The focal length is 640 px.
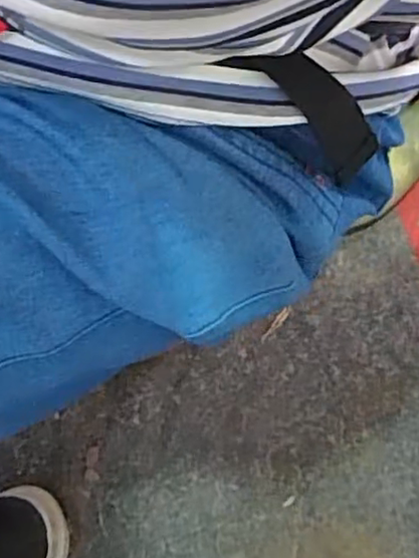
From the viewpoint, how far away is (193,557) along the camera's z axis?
0.541 m

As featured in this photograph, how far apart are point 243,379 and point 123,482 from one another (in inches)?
5.52

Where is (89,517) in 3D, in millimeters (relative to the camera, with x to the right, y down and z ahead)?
(-102, 203, 548)

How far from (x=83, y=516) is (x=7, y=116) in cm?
41.3

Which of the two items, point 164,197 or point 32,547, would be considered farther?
point 32,547

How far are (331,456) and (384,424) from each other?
0.059 meters

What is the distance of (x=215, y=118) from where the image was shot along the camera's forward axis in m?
0.247

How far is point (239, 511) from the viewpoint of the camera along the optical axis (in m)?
0.556

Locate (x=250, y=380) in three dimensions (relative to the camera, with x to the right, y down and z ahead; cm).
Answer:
(3.8, 9.4, 59.6)

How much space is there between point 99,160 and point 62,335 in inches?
2.62

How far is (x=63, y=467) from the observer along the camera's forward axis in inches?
22.05

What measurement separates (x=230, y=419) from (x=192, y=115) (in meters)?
0.387

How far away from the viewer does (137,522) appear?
543mm

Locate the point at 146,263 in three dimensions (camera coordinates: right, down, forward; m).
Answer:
(-0.024, -0.006, 0.239)

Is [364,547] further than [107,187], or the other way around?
[364,547]

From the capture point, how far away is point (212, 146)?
10.45 inches

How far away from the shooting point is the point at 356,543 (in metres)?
0.552

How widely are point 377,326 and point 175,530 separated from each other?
26.3 cm

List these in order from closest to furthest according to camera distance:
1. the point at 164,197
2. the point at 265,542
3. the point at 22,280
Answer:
the point at 22,280 → the point at 164,197 → the point at 265,542

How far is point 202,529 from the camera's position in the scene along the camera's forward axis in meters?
0.550

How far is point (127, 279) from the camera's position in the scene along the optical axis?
234 millimetres

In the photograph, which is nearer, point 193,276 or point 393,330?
point 193,276

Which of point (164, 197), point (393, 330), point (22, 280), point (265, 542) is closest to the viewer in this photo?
point (22, 280)
